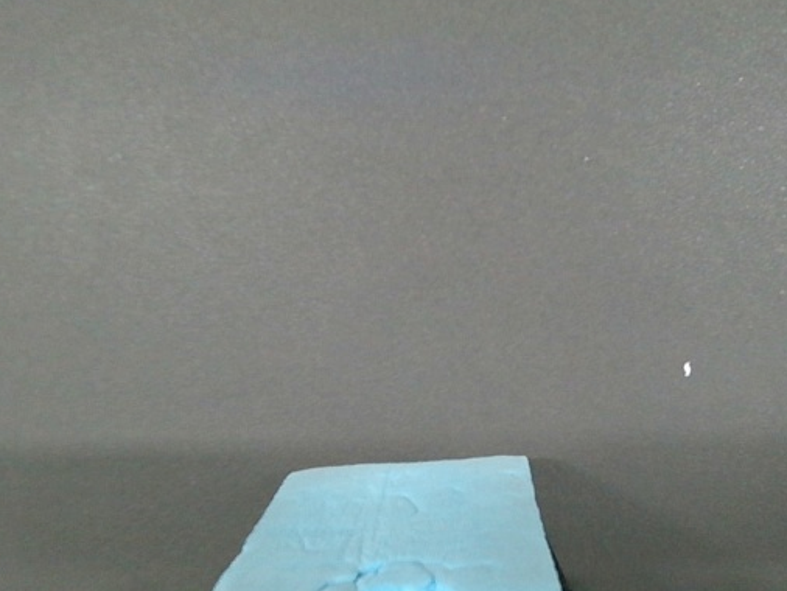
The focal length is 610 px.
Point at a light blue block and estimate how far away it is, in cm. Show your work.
Pixel: (402, 582)
Opposite edges: (216, 584), (557, 581)
Span in the image = √((557 − 216)² + (584 − 581)²) = 341 px
Physical span ≈ 6.0 cm
Depth = focal length × physical span / span in the image = 610 × 6.0 / 341 = 10.7 cm
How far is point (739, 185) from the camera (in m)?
0.153
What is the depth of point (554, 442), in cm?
16.2
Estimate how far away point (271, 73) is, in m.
0.162
